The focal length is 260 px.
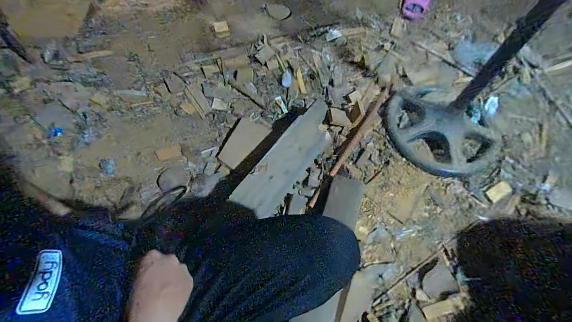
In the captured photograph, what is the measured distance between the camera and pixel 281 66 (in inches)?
42.55

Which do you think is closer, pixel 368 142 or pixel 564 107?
pixel 368 142

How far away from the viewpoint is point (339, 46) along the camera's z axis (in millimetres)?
1138

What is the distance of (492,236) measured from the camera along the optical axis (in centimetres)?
79.8

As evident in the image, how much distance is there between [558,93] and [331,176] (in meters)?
1.063

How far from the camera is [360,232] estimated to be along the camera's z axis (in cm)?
76.9

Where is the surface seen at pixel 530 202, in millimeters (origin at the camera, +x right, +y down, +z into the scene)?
(797, 135, 850)

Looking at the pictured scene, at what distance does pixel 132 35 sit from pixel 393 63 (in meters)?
1.097

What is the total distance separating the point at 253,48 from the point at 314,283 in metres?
0.936

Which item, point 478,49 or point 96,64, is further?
point 478,49

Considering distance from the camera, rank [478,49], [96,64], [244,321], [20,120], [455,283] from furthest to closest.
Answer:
1. [478,49]
2. [96,64]
3. [20,120]
4. [455,283]
5. [244,321]

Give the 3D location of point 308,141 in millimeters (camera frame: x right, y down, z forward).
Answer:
(69, -61, 813)

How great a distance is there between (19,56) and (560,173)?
77.22 inches

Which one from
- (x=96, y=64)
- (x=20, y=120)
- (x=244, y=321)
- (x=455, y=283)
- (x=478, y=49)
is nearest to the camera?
(x=244, y=321)

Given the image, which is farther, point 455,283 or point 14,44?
point 14,44

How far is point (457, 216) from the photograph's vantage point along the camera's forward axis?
32.53 inches

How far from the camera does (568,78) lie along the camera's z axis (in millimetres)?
1099

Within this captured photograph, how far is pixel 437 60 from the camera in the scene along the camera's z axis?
1.105 metres

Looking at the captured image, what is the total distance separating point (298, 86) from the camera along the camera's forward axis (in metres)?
1.048

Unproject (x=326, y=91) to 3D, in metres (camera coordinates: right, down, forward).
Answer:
(0.159, -0.273, 1.031)

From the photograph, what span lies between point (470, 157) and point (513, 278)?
0.377 metres

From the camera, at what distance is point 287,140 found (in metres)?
0.799

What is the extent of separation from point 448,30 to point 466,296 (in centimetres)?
109.5
